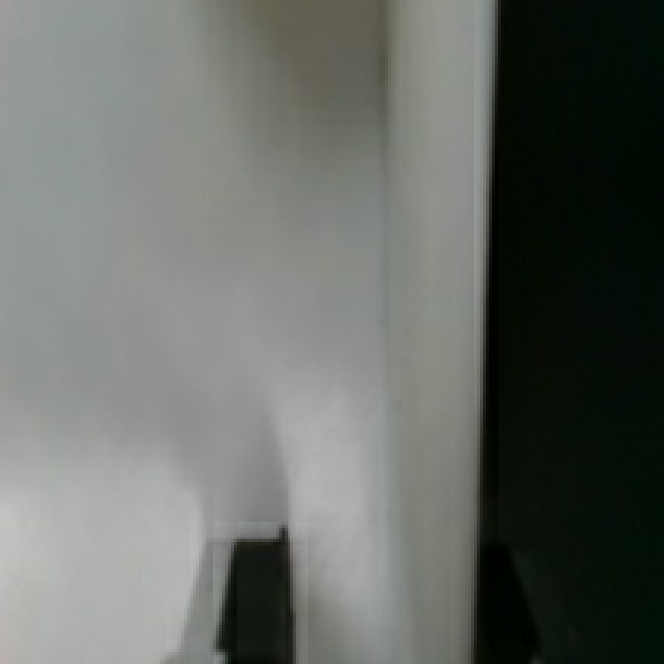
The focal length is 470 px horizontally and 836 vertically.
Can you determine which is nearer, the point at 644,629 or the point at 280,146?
the point at 280,146

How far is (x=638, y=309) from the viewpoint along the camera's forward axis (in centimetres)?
8.9

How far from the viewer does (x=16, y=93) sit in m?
0.071

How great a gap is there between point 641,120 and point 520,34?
0.025m

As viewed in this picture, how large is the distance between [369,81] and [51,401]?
0.201 ft

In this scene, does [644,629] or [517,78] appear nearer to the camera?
[517,78]

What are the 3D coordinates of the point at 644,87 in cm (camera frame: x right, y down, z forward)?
(5.4, -2.3, 8.2)

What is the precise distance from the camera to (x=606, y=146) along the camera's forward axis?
0.083m

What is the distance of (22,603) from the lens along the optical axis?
85 mm

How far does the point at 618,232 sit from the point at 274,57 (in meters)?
0.064

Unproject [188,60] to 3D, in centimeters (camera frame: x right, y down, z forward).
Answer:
(-2.3, -2.3, 7.3)

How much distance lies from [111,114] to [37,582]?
0.162 feet

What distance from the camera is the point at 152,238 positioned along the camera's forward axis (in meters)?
0.072

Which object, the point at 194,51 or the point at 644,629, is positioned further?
the point at 644,629

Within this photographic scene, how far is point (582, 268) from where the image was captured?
80 millimetres

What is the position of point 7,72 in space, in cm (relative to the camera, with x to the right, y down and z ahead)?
(-5.0, -2.2, 7.0)

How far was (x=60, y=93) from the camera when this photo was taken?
0.232ft

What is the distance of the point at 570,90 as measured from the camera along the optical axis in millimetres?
80

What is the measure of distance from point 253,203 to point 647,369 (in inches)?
3.06

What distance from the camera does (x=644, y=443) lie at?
9.5 cm
